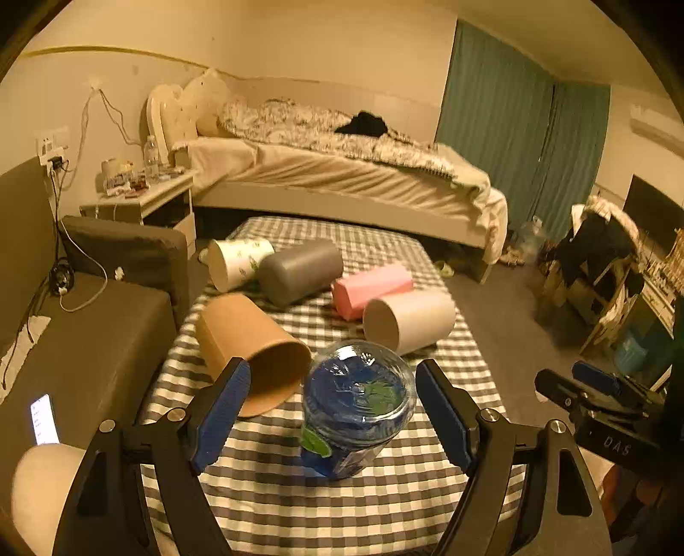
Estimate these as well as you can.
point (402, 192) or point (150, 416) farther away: point (402, 192)
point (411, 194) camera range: 1.24 metres
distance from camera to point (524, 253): 2.03 metres
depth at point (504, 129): 2.12 metres
